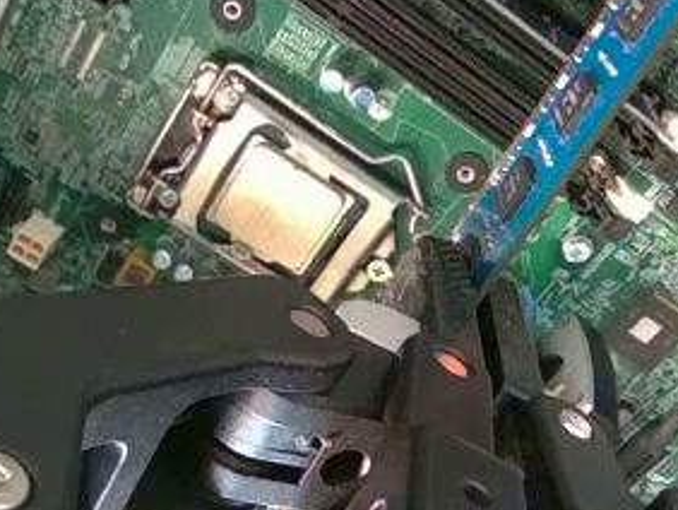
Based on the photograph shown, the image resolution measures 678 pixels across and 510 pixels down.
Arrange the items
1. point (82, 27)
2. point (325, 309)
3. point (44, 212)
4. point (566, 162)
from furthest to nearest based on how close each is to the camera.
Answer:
point (44, 212) > point (82, 27) > point (566, 162) > point (325, 309)

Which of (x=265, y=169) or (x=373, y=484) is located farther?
(x=265, y=169)

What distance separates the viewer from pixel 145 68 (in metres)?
0.267

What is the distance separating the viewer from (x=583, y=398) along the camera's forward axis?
0.735 feet

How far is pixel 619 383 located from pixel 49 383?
23.2 cm

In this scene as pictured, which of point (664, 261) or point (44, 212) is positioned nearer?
point (664, 261)

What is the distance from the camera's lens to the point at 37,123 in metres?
0.279

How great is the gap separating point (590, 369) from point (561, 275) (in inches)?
2.01

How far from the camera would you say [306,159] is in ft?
0.874

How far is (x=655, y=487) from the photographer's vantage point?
0.993ft

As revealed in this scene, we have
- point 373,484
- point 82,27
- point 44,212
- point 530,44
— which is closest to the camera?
point 373,484

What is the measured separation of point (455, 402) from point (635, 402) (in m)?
0.193

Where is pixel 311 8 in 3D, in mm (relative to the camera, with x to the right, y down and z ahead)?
(-7, -62, 250)

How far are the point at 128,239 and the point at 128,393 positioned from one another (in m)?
0.204

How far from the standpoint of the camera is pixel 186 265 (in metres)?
0.285

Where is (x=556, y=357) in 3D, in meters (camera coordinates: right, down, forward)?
(0.057, 0.027, 0.246)

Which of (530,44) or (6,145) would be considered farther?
(6,145)

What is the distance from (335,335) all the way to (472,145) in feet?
0.505

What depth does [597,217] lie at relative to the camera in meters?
0.249

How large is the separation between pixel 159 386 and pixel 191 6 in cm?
18.1

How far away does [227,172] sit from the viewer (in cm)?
26.9

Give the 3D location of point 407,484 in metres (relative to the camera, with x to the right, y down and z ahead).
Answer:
(0.007, 0.023, 0.092)

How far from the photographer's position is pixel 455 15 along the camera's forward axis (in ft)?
0.801
